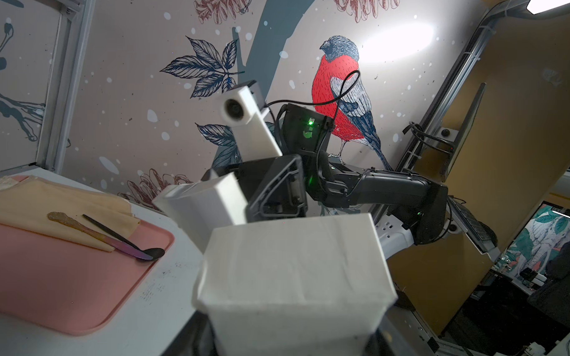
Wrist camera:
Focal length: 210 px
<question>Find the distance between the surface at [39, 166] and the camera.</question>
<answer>Its depth is about 60.6 centimeters.</answer>
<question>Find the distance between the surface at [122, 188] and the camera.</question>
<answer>Its depth is about 67.9 centimeters.</answer>
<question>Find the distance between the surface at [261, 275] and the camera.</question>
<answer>Its depth is about 7.4 centimeters.</answer>
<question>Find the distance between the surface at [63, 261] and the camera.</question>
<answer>Its depth is about 39.1 centimeters.</answer>
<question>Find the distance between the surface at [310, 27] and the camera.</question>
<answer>Its depth is about 57.8 centimeters.</answer>
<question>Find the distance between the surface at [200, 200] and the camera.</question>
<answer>Its depth is about 13.2 centimeters.</answer>
